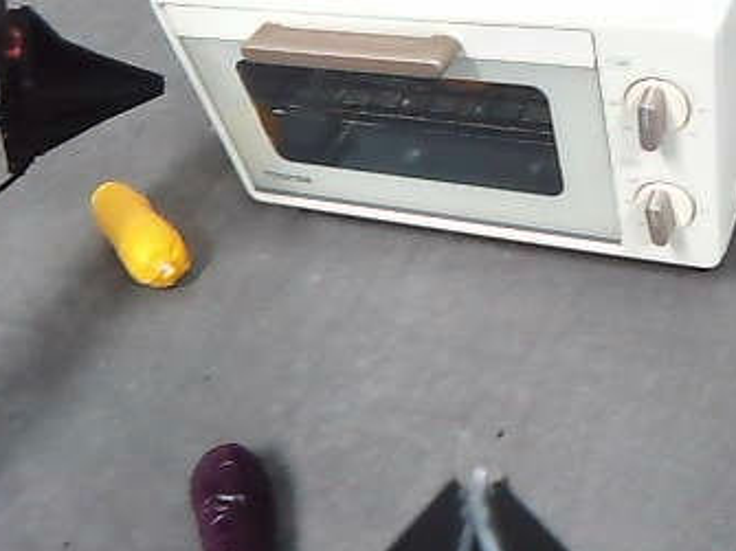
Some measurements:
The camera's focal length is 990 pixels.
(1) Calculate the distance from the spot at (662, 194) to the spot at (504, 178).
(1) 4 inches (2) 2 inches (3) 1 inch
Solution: 1
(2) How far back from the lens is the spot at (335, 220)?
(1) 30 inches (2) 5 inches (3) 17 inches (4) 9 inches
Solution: 1
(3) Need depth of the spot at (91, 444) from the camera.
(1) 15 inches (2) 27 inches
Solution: 2
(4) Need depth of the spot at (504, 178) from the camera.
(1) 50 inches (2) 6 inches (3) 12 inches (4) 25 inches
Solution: 4
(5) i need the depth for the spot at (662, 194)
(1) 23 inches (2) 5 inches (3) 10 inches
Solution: 1
